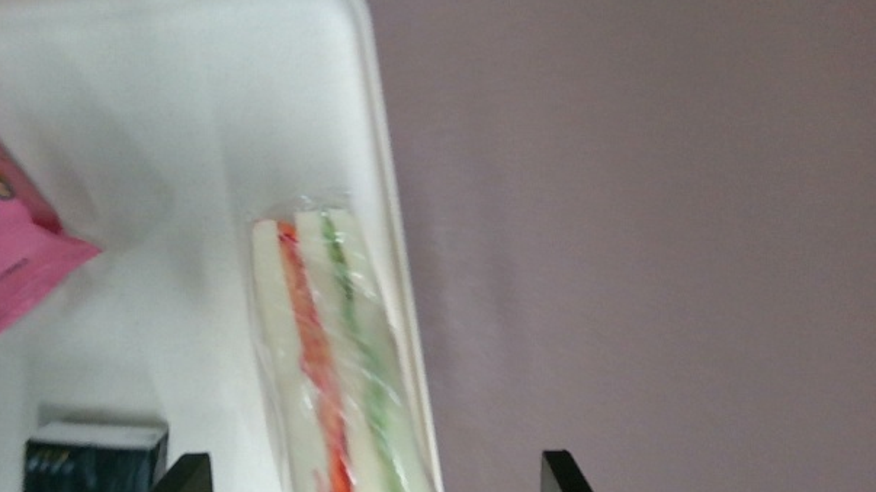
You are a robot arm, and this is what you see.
**Give the lateral move that would center the gripper on the sandwich @ (336, 396).**
left by 2.3 centimetres

**Could you tell me the side and height adjustment to line the gripper up with the tray @ (209, 3)?**
left by 8.4 centimetres, up by 15.8 centimetres

**What is the depth gap between the gripper fingertips and the tray @ (209, 3), along the approach direction only?**
11.6 centimetres

**How far away from the viewer does the sandwich @ (336, 396) sit?**
22.4 centimetres

